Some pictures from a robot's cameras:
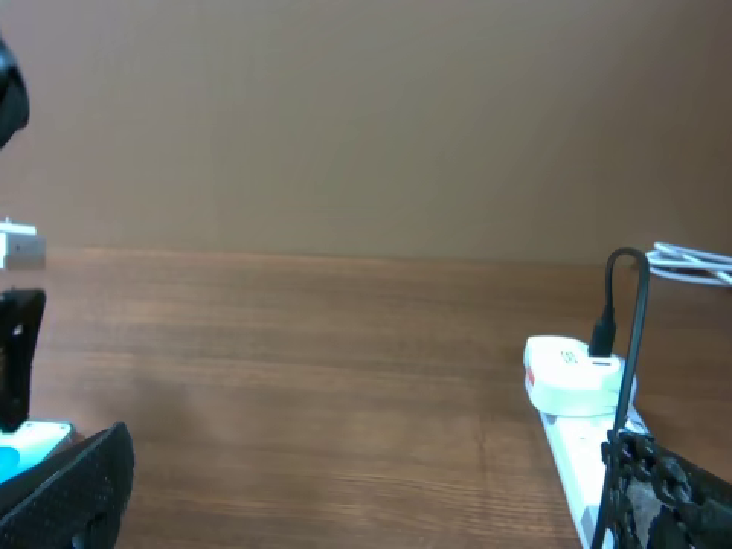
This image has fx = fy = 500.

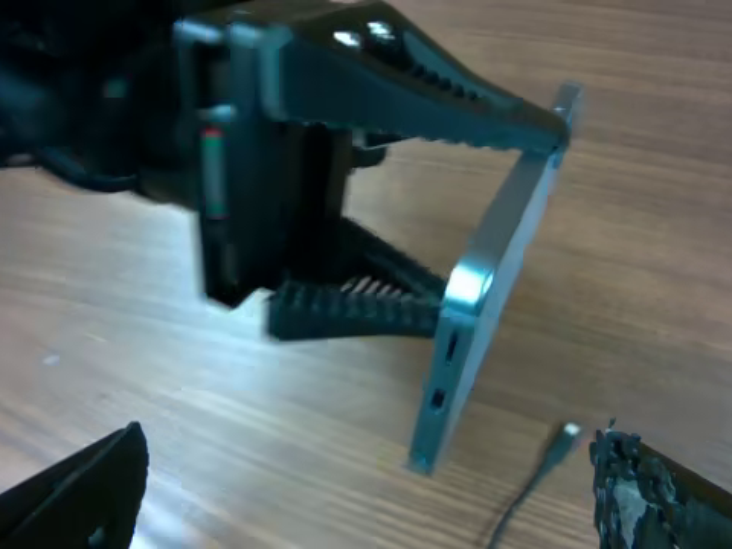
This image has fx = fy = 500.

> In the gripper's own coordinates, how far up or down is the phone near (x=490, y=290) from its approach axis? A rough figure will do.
About 0.03m up.
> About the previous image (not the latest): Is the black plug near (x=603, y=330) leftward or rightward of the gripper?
Should be right.
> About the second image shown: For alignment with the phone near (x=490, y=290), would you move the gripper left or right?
Right!
